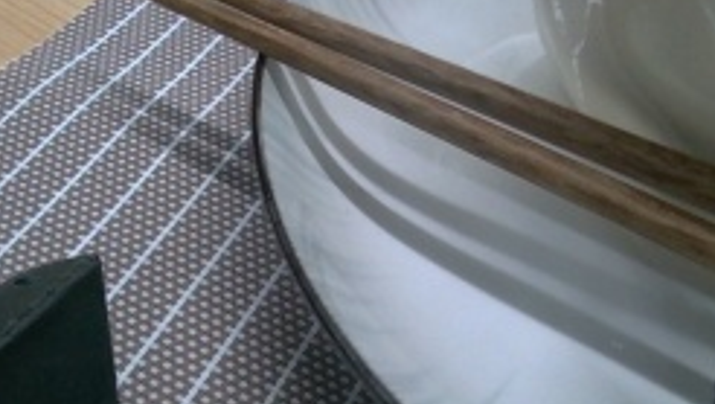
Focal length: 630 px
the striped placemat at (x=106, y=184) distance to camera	13.9 cm
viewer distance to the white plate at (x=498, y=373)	10.7 cm
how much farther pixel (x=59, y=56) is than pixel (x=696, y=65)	7.2 cm
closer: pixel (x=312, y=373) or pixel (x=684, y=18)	Pixel (x=684, y=18)
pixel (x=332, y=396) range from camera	11.3 cm
